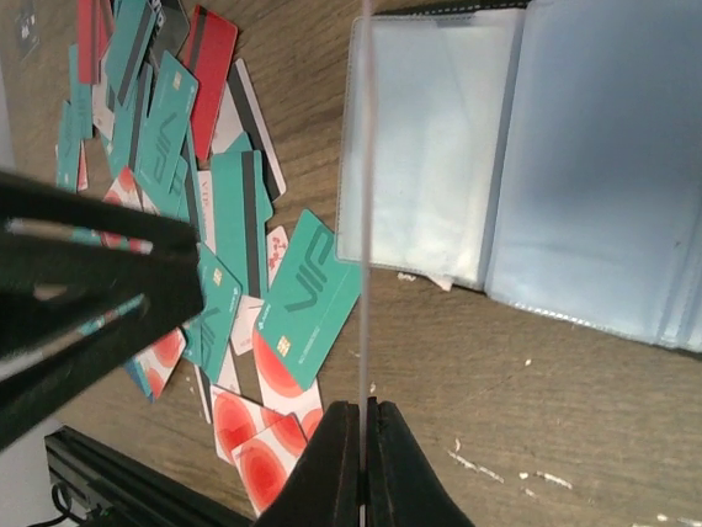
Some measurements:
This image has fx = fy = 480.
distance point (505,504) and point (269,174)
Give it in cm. 19.6 centimetres
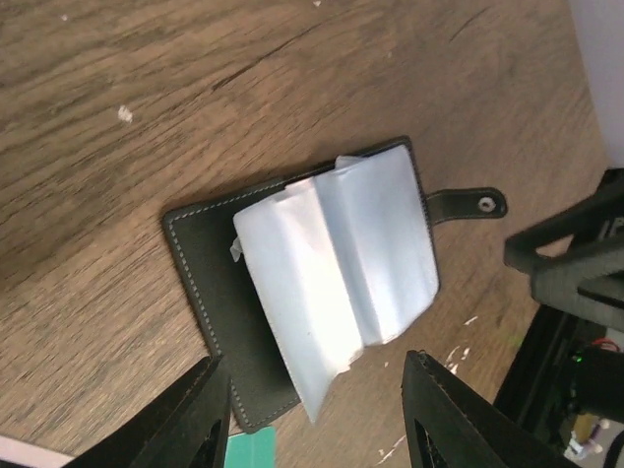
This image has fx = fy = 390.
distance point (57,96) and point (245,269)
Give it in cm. 9.4 centimetres
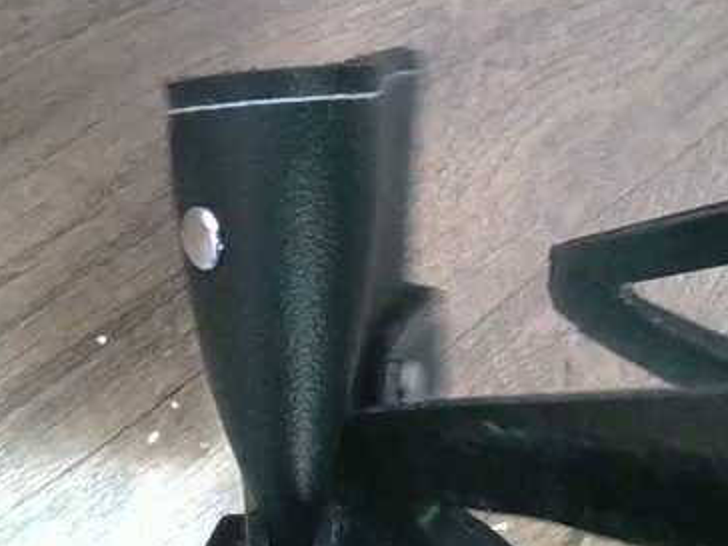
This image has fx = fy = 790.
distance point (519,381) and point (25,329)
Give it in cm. 15.5 centimetres
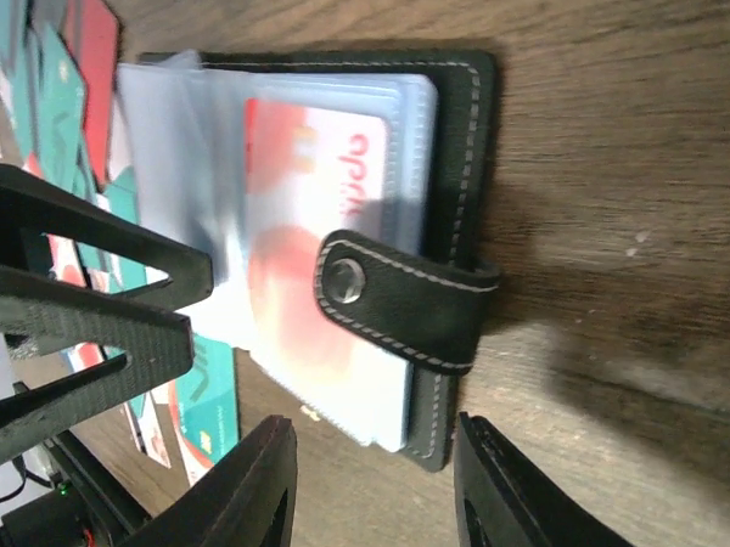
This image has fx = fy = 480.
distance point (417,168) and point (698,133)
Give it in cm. 4.9 centimetres
